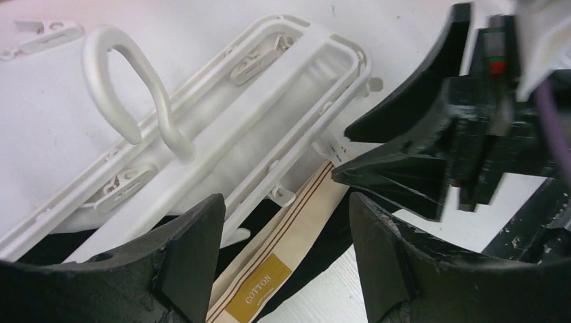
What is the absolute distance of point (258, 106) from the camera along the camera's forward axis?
0.849 feet

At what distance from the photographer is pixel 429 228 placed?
0.29 metres

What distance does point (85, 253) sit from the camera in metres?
0.21

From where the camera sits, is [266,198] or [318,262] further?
[266,198]

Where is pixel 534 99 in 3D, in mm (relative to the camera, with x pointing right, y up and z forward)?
(101, 25, 116)

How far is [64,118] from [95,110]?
0.087 feet

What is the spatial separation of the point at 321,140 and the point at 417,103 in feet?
0.36

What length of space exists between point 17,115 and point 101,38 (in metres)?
0.20

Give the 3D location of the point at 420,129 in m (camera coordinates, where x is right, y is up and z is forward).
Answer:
(0.071, 0.017, 0.151)

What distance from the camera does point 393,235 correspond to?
0.09 metres

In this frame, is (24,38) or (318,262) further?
(24,38)

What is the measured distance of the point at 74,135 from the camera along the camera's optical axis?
269 mm

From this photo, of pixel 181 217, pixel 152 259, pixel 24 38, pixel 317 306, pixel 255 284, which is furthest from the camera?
pixel 24 38

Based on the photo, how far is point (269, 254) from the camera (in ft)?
0.79

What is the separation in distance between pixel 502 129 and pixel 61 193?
1.036ft

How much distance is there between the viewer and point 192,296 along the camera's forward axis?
3.90 inches

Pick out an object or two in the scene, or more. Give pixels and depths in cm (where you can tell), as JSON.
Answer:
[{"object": "underwear", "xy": [317, 271], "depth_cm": 24.8}, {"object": "hanger", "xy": [269, 101]}]

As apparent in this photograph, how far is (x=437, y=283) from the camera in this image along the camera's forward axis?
60 mm
